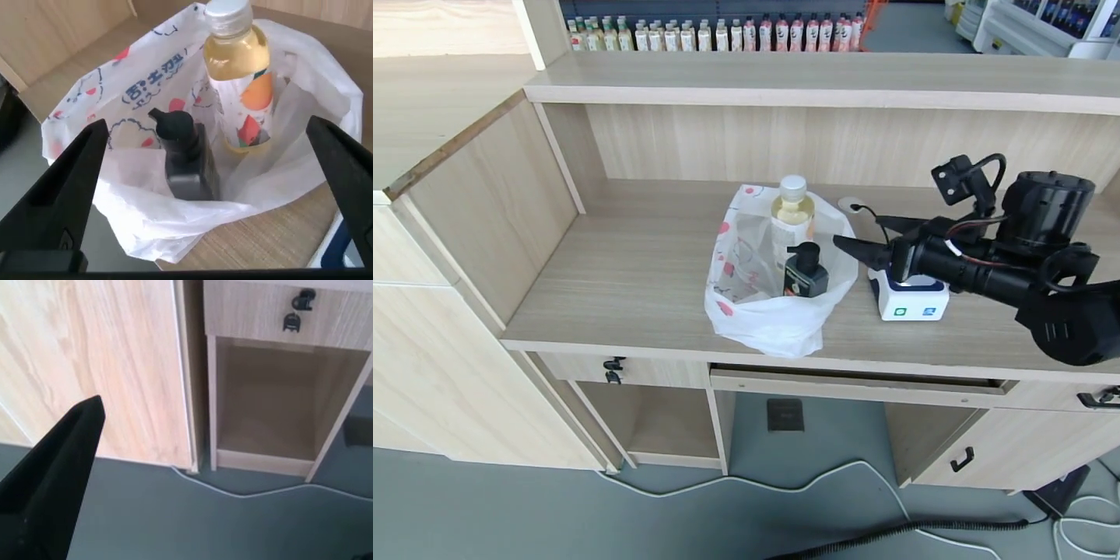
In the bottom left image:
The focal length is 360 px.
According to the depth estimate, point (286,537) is 1007 mm from the camera.
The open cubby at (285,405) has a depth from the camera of 1088 mm.
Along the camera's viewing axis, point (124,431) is 929 mm out.
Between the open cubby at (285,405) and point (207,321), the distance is 569 mm.
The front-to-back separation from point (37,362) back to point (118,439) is 222 mm.
